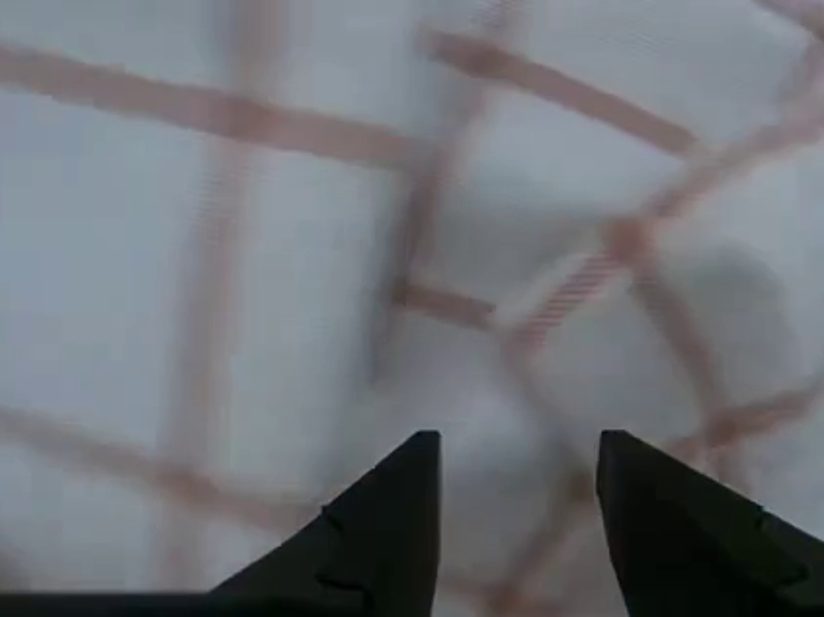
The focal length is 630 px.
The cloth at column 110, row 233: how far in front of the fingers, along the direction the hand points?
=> 37 mm
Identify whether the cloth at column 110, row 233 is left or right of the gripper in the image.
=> left
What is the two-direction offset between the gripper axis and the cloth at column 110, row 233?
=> 86 mm left; 33 mm up
